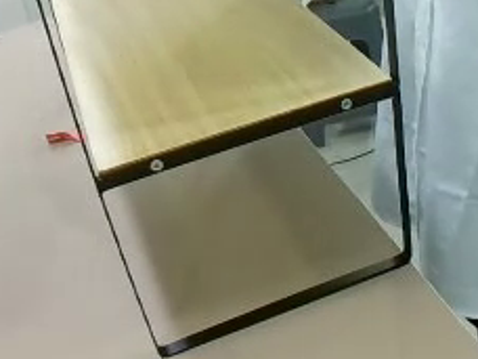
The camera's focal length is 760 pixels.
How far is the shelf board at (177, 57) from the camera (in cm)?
59.6
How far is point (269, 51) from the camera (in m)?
0.547
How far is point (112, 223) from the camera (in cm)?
65.8
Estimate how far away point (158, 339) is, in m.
0.545
